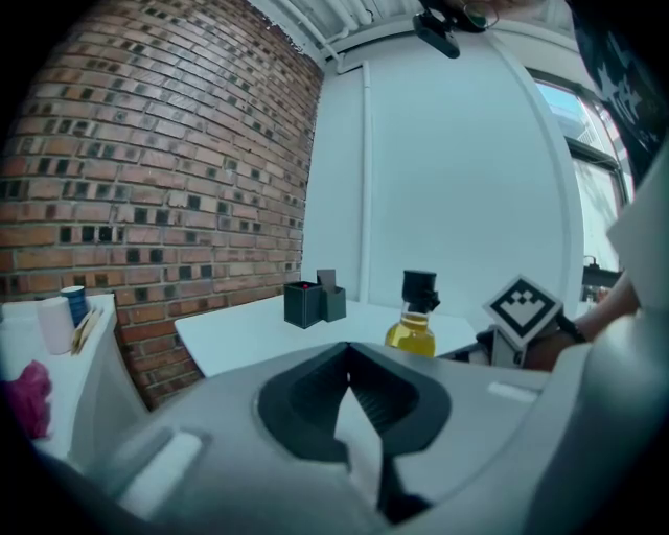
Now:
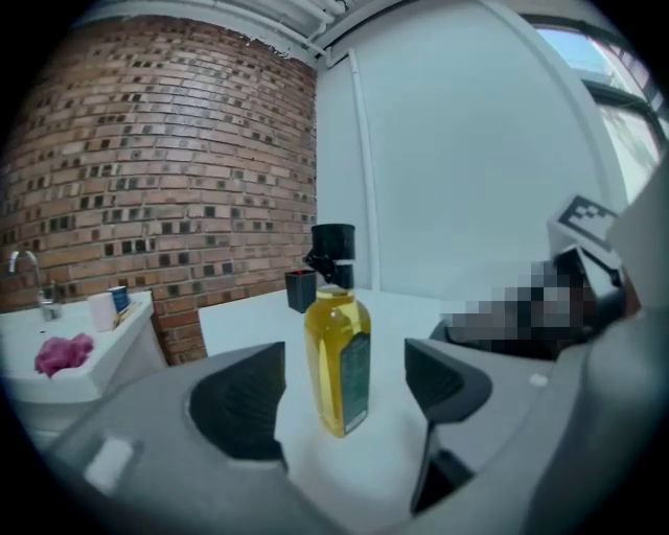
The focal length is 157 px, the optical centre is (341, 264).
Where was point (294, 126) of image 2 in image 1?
[294, 125]
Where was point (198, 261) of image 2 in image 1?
[173, 261]
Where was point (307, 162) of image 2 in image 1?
[302, 165]
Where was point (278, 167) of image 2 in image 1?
[273, 165]
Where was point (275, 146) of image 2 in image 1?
[274, 142]
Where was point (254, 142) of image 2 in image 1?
[254, 133]
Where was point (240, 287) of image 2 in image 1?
[219, 294]
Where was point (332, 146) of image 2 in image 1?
[331, 155]
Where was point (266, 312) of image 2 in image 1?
[258, 325]
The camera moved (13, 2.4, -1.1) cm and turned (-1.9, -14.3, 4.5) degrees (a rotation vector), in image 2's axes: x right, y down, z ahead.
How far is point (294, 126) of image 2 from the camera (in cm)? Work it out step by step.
Match in image 1: (294, 125)
Lens distortion: too large to triangulate
Estimated depth ≈ 72.0 cm
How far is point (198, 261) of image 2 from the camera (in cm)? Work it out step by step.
Match in image 1: (173, 261)
Lens distortion: too large to triangulate
Estimated depth ≈ 48.7 cm
